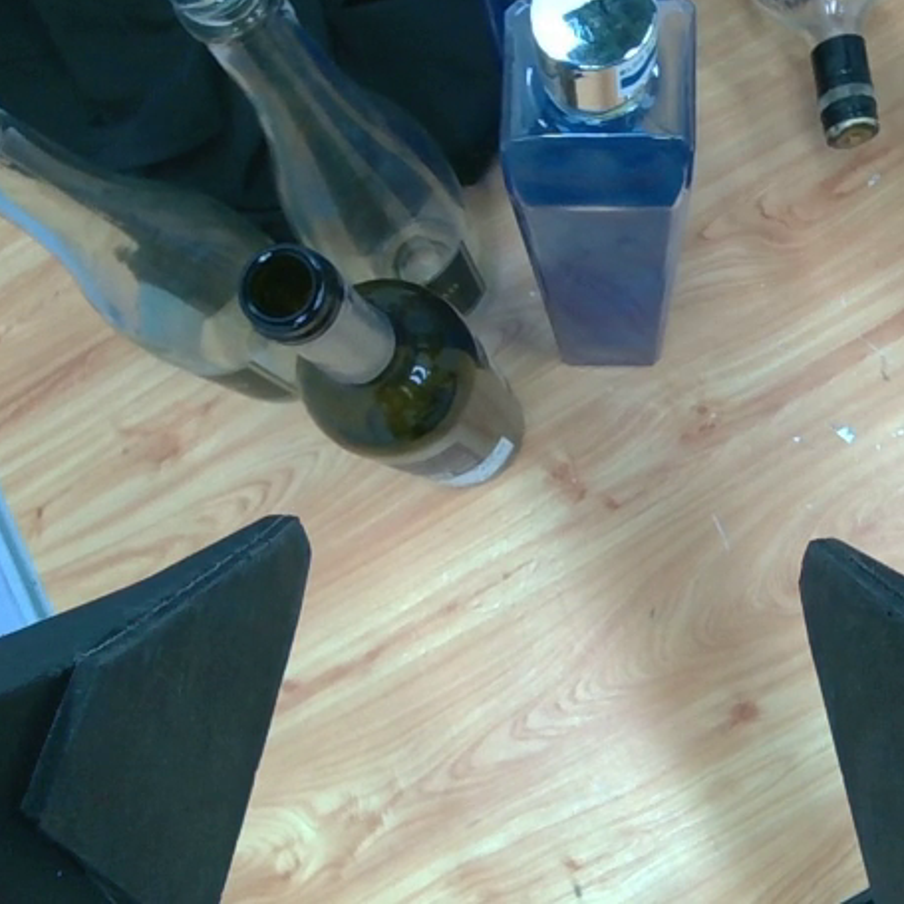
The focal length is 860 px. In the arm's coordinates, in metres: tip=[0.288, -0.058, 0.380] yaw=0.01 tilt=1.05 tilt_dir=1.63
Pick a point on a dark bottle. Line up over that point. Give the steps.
Dark bottle: at (406, 396)
Going straight down, the gripper lands at: (616, 577)
Gap right in the picture ≈ -0.073 m
Gap up in the picture ≈ 0.064 m
Picture right, in the arm's axes = (cos(yaw), sin(yaw)) = (cos(0.01), sin(0.01)) = (1.000, 0.010)
Picture up, in the arm's axes = (-sin(yaw), cos(yaw)) = (-0.010, 1.000)
Move = gap right × picture right + gap up × picture up = -0.073 × (1.000, 0.010) + 0.064 × (-0.010, 1.000) = (-0.074, 0.063) m
New position = tip + move = (0.288, -0.058) + (-0.074, 0.063) = (0.214, 0.005) m
Distance to move = √((-0.074)² + 0.063²) = 0.097 m
Lined up before moving (within 0.02 m)? 0.097 ≥ 0.02, so no
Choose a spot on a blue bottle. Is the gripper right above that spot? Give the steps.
Blue bottle: at (599, 70)
Going straight down, the gripper lands at: (616, 577)
Gap right in the picture ≈ 0.005 m
Gap up in the picture ≈ 0.127 m
Picture right, in the arm's axes = (cos(yaw), sin(yaw)) = (cos(0.01), sin(0.01)) = (1.000, 0.010)
Picture up, in the arm's axes = (-sin(yaw), cos(yaw)) = (-0.010, 1.000)
Move = gap right × picture right + gap up × picture up = 0.005 × (1.000, 0.010) + 0.127 × (-0.010, 1.000) = (0.004, 0.127) m
New position = tip + move = (0.288, -0.058) + (0.004, 0.127) = (0.292, 0.069) m
Distance to move = √(0.004² + 0.127²) = 0.127 m
Lined up (within 0.02 m)? 0.127 ≥ 0.02, so no
